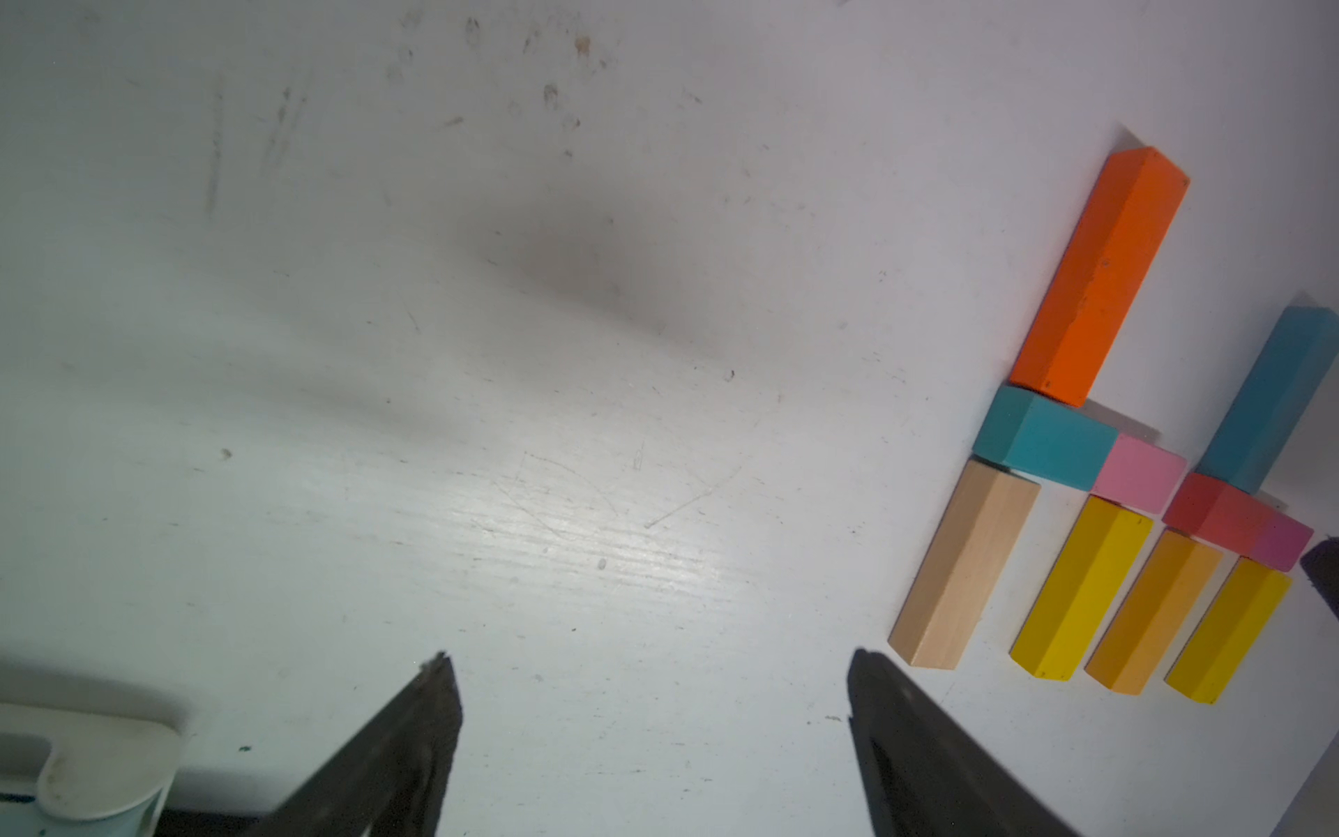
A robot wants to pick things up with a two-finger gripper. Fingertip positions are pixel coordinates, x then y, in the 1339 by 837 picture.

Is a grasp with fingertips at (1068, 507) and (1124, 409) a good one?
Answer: Yes

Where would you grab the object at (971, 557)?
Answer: [[1053, 503], [1108, 404]]

